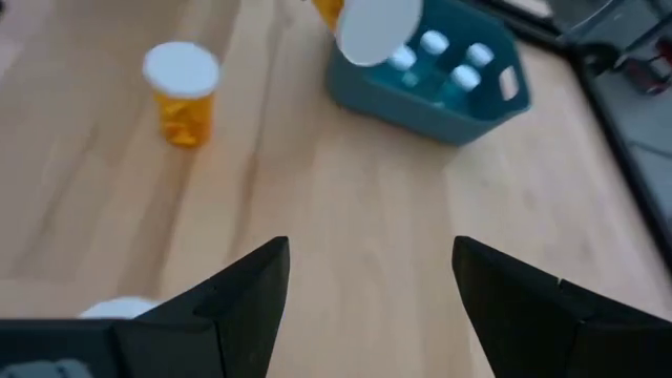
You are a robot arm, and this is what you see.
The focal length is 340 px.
Operator: When packing items in order from the camera's right side to its left side, would the gripper be packed before the white-capped bottle at pixel (463, 80)?
A) yes B) no
Robot: B
Operator: Say the white cap at pixel (181, 67) is blown leftward. Does it drift toward the edge or the middle of the image?
A) the middle B) the edge
Robot: B
